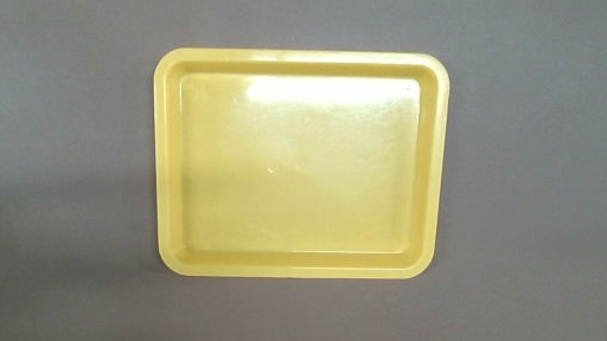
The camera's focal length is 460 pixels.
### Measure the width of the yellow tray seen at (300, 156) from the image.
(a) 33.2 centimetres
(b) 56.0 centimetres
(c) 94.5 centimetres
(a)

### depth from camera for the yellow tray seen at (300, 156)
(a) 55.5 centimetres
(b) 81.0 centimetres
(a)

